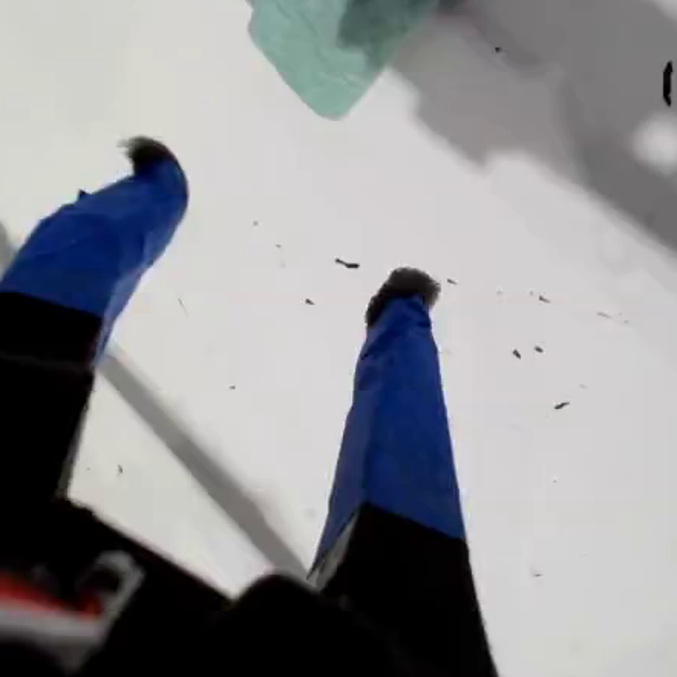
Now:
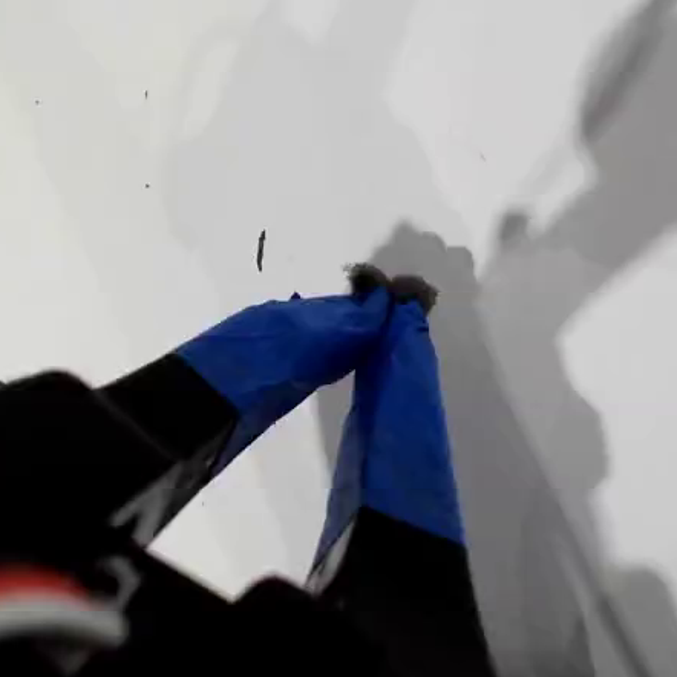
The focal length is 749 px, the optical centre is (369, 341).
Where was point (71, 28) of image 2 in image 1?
out of view
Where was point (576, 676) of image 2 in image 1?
out of view
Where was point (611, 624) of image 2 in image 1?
out of view
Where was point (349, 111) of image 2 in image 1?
out of view
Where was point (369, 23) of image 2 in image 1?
out of view
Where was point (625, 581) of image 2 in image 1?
out of view
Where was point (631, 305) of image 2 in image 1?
out of view
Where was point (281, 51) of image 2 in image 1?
out of view
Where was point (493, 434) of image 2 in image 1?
out of view
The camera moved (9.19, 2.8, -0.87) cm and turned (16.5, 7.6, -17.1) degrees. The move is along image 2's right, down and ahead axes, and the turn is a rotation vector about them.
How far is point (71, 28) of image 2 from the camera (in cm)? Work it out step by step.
Same point in image 1: out of view, so can't triangulate
Depth by eye: about 23.7 cm
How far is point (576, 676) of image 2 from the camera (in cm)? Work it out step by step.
Same point in image 1: out of view, so can't triangulate
Depth by eye: about 17.8 cm
